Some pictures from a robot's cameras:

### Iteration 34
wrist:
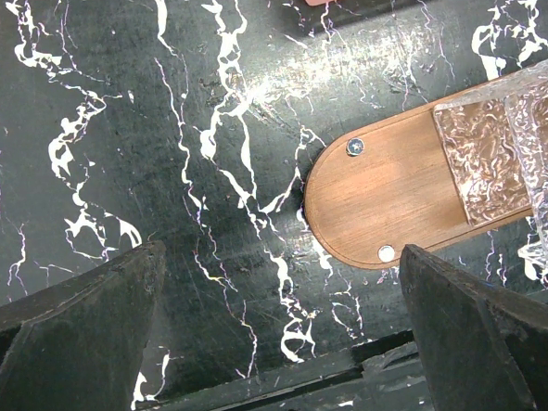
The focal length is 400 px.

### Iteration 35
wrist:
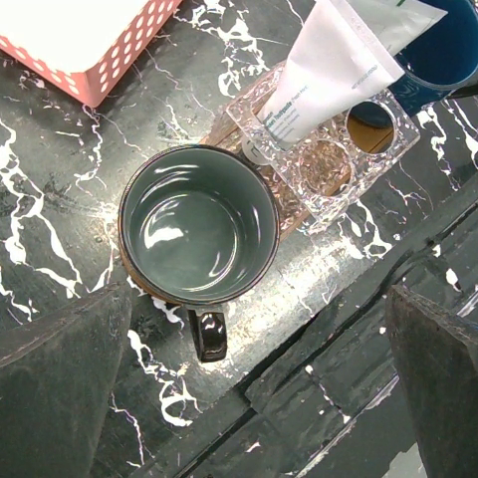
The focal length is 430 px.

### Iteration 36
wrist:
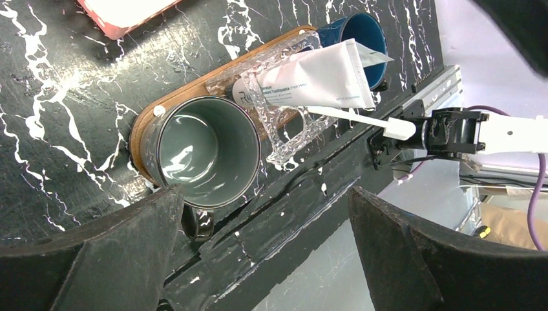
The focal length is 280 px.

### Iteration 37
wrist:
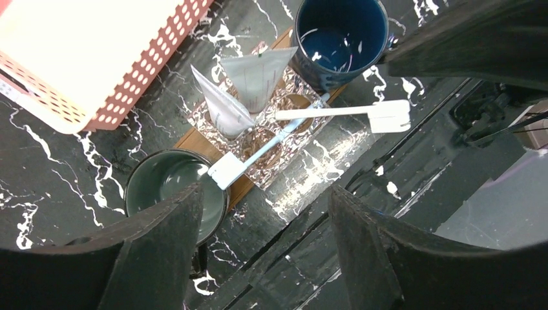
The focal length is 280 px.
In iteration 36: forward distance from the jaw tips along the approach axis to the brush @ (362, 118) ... 0.135 m.
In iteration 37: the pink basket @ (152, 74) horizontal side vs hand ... Left.
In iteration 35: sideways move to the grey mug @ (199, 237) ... Left by 0.045 m.
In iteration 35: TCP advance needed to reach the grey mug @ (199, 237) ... 0.126 m.
